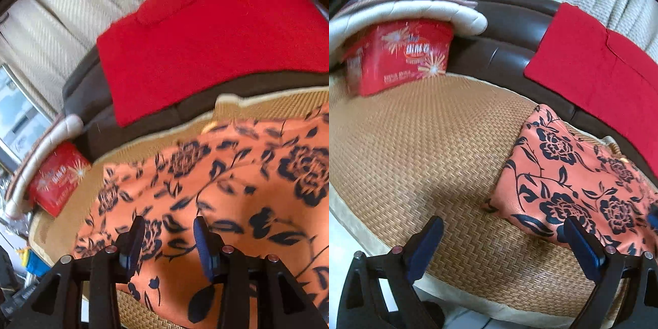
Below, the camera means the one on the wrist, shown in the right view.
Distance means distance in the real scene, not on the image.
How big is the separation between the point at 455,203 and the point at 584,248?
135 millimetres

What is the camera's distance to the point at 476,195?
17.8cm

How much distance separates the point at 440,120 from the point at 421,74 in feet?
0.787

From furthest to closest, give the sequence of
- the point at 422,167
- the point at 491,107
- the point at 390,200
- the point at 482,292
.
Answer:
the point at 491,107 > the point at 422,167 > the point at 390,200 > the point at 482,292

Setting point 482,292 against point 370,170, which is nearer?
point 482,292

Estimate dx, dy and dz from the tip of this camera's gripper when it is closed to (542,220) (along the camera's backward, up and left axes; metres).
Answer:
(-0.015, -0.013, -0.041)

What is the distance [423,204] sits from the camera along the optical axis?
0.156 meters

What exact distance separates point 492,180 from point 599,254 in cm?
15.2

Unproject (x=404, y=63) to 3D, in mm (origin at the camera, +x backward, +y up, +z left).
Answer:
(-278, 252, 222)

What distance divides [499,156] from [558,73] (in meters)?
0.451

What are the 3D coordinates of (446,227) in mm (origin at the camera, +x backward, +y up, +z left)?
(-146, -63, 49)

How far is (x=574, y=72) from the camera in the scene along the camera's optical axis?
1.472 feet

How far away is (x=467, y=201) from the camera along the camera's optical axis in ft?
0.561

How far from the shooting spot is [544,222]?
0.142 meters

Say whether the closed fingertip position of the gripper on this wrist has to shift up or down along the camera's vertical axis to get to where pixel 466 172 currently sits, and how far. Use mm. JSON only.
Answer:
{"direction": "up", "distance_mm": 33}

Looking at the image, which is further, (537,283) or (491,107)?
(491,107)

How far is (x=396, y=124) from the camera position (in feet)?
0.753

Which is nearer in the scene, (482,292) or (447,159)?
(482,292)

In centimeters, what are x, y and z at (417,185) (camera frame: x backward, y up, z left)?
(-16.8, -2.4, 8.9)

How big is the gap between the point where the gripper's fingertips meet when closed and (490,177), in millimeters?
77

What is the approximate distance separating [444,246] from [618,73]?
77.7 centimetres

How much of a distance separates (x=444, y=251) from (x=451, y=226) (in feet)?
0.092

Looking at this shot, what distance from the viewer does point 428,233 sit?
88mm

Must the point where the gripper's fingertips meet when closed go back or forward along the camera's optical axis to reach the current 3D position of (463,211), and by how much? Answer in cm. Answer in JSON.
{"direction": "forward", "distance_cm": 3.4}

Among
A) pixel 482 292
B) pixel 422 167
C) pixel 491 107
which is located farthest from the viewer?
pixel 491 107

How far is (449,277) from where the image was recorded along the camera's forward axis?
11.4cm

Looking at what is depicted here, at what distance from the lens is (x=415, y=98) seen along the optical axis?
0.297 meters
